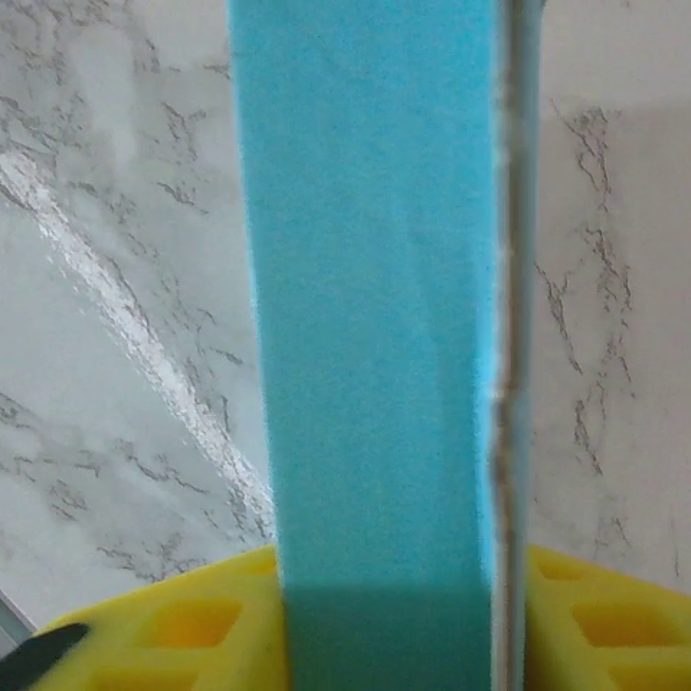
- Tell me whether the paper box at pixel (370,290) is above or below the gripper axis in the wrist view, and how far.
A) up: 51 millimeters
B) down: 51 millimeters
- A
- Camera-to-paper box at pixel (370,290) range?
A) 29 millimeters
B) 14 millimeters
C) 6 millimeters
D) 63 millimeters
- D
